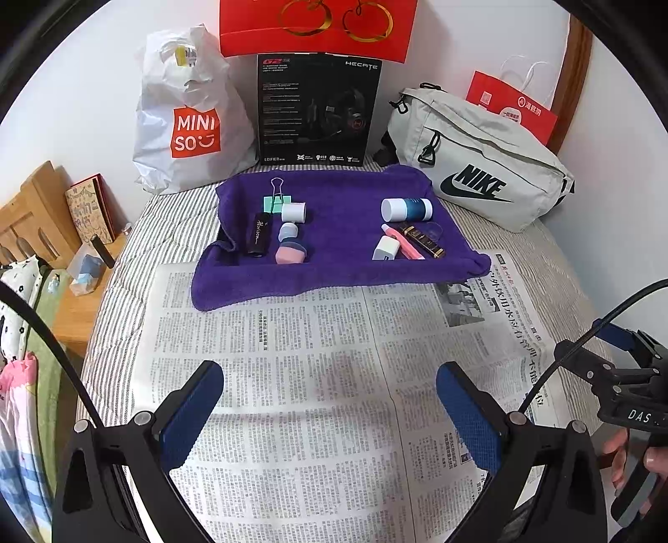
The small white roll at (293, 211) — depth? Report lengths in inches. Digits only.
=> 13.3
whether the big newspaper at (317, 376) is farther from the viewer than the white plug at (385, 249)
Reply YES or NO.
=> NO
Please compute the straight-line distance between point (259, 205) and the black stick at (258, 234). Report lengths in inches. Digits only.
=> 3.0
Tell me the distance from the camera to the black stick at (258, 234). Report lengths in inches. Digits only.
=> 12.8
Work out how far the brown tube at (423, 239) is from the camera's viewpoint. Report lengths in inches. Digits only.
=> 13.7
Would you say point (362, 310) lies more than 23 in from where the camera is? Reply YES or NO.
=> NO
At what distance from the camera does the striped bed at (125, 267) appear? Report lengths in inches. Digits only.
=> 11.7
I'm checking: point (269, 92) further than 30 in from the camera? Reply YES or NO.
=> NO
